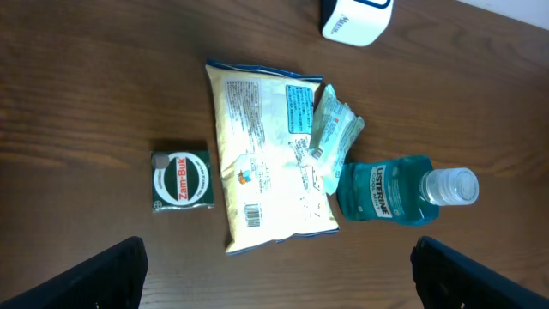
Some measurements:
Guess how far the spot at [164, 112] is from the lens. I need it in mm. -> 320 millimetres.
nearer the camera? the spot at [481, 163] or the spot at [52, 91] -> The spot at [52, 91].
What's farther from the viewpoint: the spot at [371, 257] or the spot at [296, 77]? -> The spot at [371, 257].
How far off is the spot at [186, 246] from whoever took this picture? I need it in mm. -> 305 millimetres.
